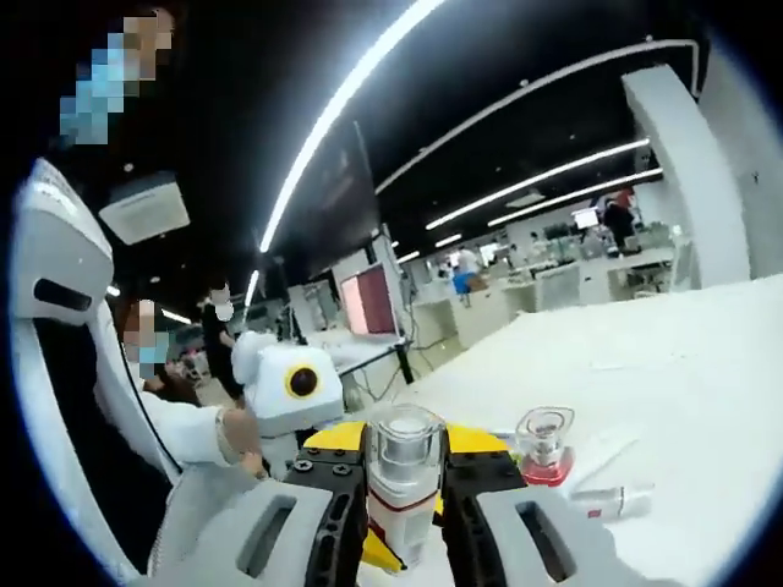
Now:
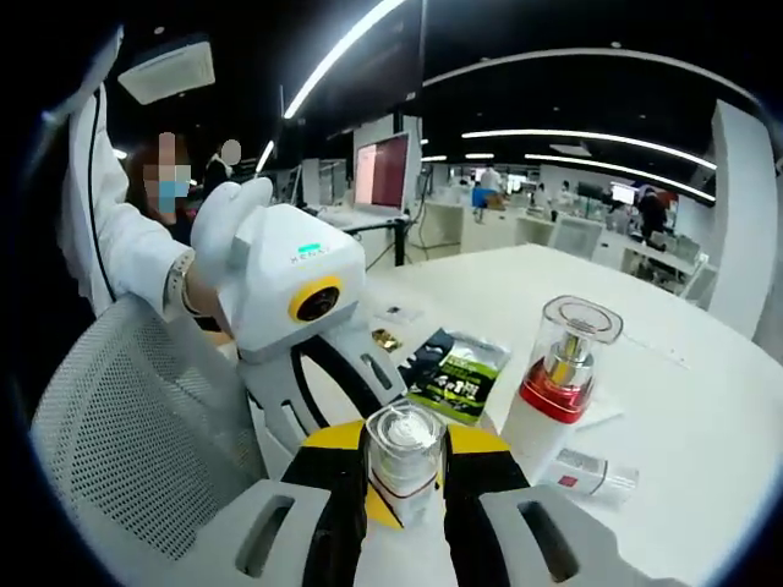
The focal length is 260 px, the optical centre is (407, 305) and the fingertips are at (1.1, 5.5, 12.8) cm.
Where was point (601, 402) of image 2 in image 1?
[612, 440]
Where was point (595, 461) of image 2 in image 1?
[611, 491]
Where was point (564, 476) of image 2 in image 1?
[589, 511]
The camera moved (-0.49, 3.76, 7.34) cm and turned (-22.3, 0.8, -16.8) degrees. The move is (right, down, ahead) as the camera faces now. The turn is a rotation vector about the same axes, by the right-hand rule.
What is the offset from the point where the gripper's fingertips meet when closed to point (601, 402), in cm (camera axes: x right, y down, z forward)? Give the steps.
Match in image 1: (612, 440)
Lens distortion: large, but it mostly cancels out here
Corrected for the turn = (612, 440) rotated by (22.3, -0.8, 16.8) degrees = (551, 372)
Parallax in x = 551 - 601 = -50 px
Pixels from centre = 551 - 407 = 144 px
Depth = (focal length × move right - pixels from centre × move ahead) / parallax = (260 × (-0.49) - 144 × 7.34) / (-50) = (-127.4 - 1056.96) / (-50) = -1184.36 / (-50) = 23.7 cm
Right of the camera ≈ 23.9 cm
Down from the camera ≈ 11.9 cm
Offset = (right, down, depth) - fingertips = (23.9, 11.9, 23.7) - (1.1, 5.5, 12.8) = (22.8, 6.4, 10.9) cm
Between the fingers? no
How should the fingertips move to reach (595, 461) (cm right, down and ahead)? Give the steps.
Match in image 1: (611, 491)
Lens distortion: too large to triangulate
Depth ≈ 14.6 cm
Right of the camera ≈ 15.9 cm
Down from the camera ≈ 13.2 cm
Offset = (right, down, depth) - fingertips = (15.9, 13.2, 14.6) - (1.1, 5.5, 12.8) = (14.8, 7.7, 1.8) cm
Between the fingers? no
